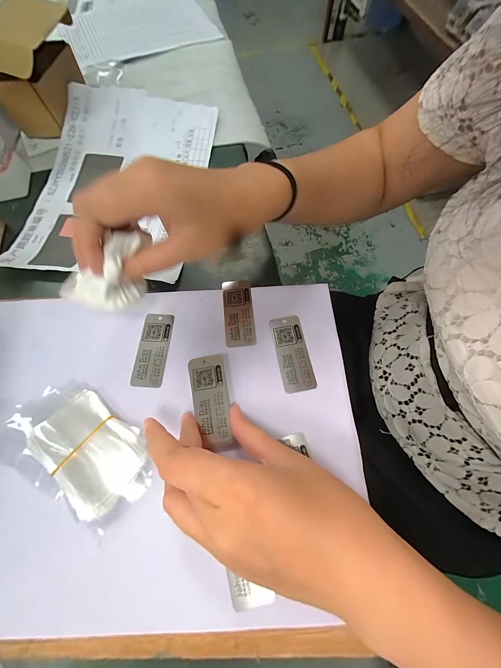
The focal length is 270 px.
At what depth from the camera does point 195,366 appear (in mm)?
230

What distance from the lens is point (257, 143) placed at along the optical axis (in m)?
0.376

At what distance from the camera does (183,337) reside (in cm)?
24.7

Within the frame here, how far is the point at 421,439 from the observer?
29.5 centimetres

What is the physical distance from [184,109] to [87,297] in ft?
1.099

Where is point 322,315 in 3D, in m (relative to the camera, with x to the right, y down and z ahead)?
(0.067, -0.017, 0.254)

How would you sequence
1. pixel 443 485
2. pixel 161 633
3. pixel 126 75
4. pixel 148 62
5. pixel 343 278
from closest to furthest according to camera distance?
pixel 161 633
pixel 443 485
pixel 126 75
pixel 148 62
pixel 343 278

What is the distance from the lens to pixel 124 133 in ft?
1.198

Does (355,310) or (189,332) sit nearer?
(189,332)

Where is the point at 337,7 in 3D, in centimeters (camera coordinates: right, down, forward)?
(53.0, -199.8, 161.7)

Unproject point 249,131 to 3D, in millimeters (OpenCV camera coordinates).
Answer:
(-2, -286, 376)

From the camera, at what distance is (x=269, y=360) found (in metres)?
0.239

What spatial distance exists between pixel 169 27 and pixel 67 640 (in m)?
0.767

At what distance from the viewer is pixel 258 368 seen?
0.236 m

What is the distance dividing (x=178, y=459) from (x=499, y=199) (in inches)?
9.83

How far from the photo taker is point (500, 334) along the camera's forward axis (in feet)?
0.601

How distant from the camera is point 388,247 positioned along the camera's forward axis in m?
1.152

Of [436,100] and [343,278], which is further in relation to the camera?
[343,278]

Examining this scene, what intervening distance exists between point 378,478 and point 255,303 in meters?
0.260

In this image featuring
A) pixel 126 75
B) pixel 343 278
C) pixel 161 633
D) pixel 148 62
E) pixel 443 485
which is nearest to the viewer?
pixel 161 633

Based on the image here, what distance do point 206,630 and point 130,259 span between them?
24.7cm

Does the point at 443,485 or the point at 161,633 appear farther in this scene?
the point at 443,485

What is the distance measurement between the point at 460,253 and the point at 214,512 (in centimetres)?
22.9
